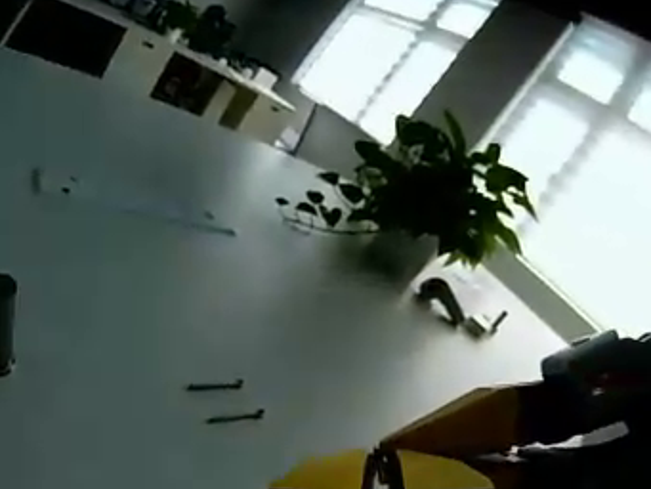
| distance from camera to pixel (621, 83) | 202.8 cm |
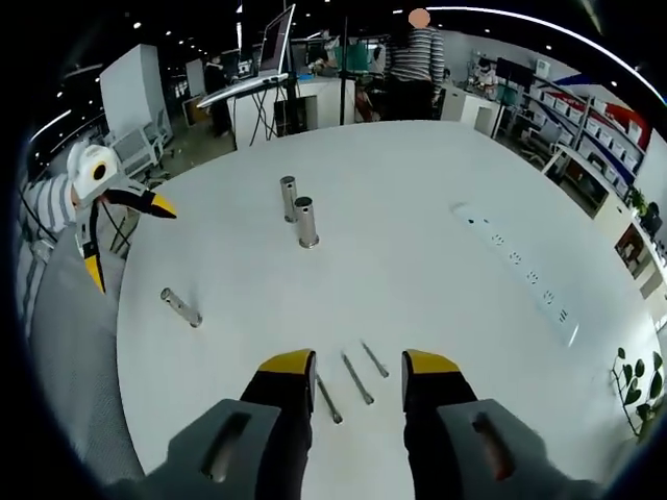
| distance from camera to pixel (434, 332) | 20.4 cm |
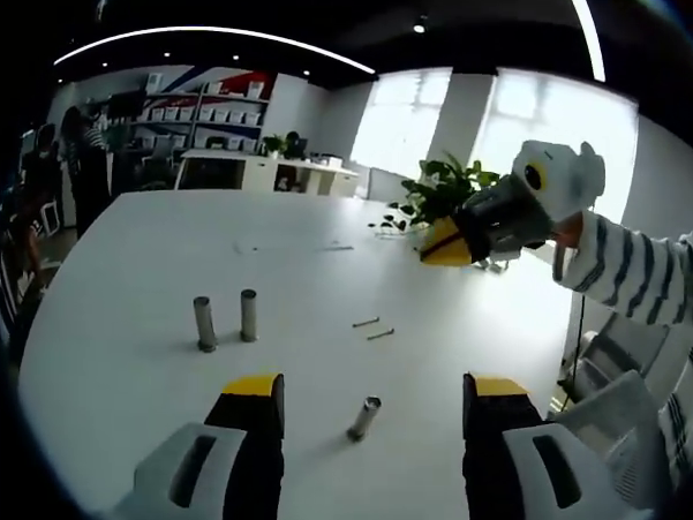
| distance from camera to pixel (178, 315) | 27.1 cm |
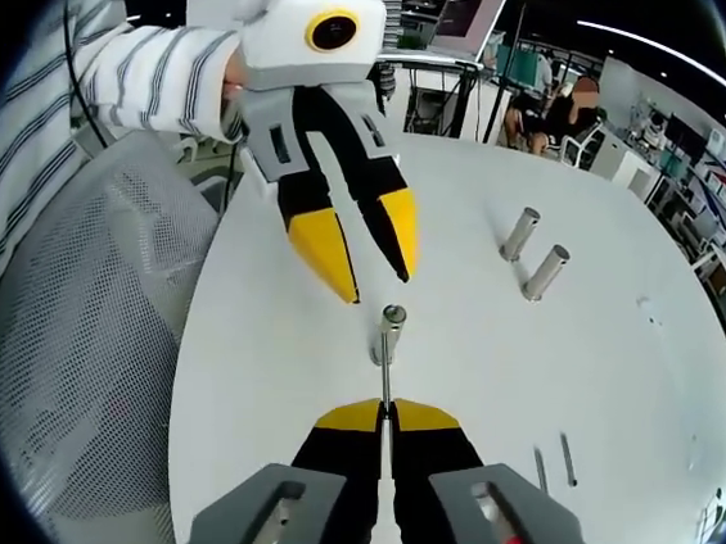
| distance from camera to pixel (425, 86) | 156.8 cm |
